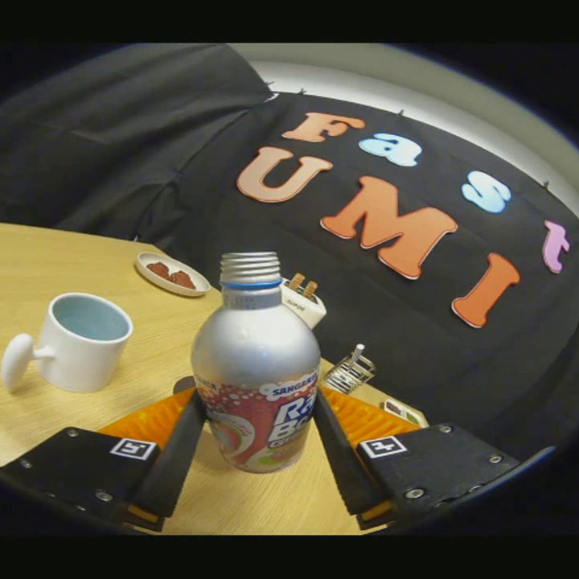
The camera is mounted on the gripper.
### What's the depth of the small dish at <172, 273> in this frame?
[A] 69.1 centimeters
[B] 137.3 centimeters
[A] 69.1 centimeters

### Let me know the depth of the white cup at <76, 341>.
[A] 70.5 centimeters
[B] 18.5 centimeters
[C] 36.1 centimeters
[B] 18.5 centimeters

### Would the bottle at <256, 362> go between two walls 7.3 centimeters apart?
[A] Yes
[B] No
[A] Yes

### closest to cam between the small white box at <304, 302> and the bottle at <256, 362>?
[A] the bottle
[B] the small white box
[A] the bottle

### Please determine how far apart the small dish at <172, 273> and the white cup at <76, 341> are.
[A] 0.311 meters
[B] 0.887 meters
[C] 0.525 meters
[C] 0.525 meters

